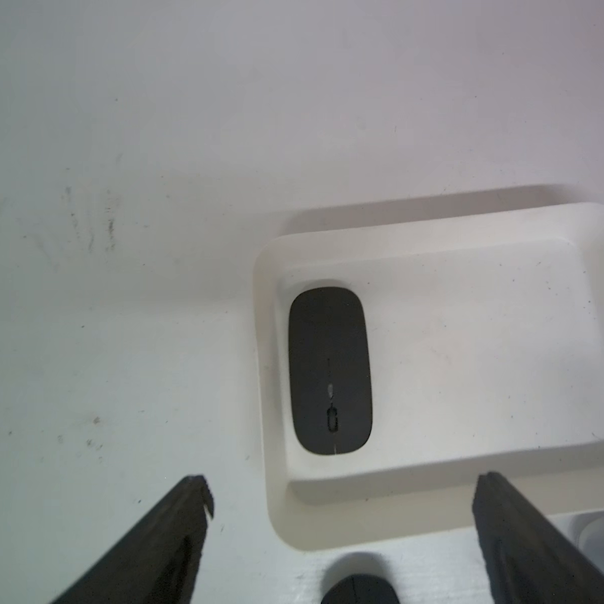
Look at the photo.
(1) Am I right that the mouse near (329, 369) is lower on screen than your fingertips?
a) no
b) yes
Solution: a
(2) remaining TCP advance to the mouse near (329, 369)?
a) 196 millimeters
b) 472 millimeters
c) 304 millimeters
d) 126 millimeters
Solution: d
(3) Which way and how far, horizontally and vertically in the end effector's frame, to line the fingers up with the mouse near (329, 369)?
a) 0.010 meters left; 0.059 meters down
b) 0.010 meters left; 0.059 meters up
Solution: a
